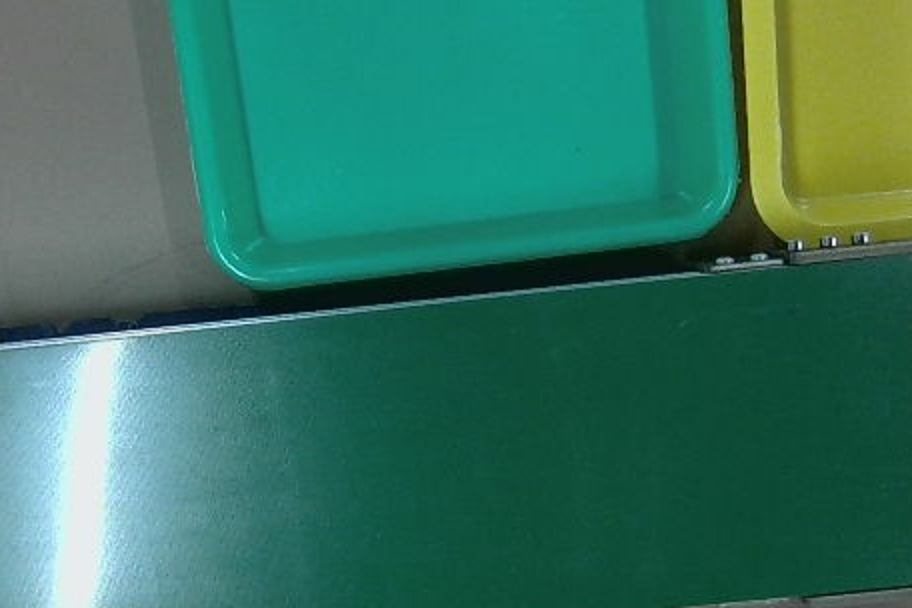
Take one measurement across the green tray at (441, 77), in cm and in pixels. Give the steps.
True size ≈ 25.1 cm
Edges: (184, 90), (726, 49)
Apparent size = √((726 − 184)² + (90 − 49)²) = 544 px
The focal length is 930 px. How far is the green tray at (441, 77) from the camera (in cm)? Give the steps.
Depth = focal length × true size ÷ apparent size = 930 × 25.1 ÷ 544 = 42.9 cm
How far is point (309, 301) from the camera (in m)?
0.467
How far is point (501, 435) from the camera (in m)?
0.411
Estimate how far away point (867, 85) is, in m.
0.451
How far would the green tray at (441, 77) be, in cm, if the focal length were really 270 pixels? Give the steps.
Depth = focal length × true size ÷ apparent size = 270 × 25.1 ÷ 544 = 12.5 cm
